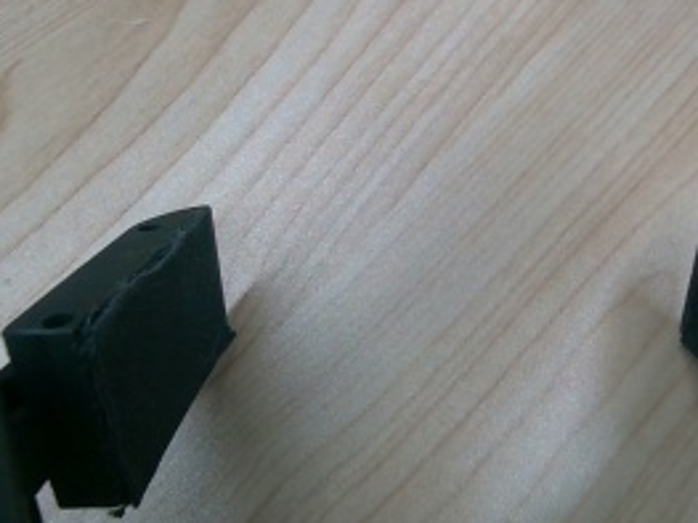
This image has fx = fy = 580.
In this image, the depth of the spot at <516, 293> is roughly 10.3 cm.
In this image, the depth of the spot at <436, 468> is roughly 9.3 cm.
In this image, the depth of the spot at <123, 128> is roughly 12.4 cm.
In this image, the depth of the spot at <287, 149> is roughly 11.9 cm.
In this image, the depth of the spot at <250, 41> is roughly 13.1 cm.
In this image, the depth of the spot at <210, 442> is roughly 9.9 cm.
